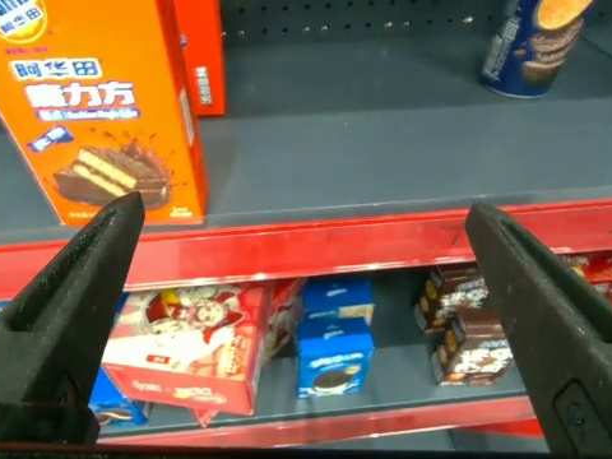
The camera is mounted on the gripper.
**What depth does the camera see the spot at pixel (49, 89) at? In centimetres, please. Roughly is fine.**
19 cm

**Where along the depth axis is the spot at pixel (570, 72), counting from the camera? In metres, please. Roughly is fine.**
0.45 m

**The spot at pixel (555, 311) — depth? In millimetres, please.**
87 mm

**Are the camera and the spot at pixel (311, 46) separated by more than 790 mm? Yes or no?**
no

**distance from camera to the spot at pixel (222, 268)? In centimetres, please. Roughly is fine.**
27 cm

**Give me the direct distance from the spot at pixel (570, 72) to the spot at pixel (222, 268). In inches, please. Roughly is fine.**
16 in

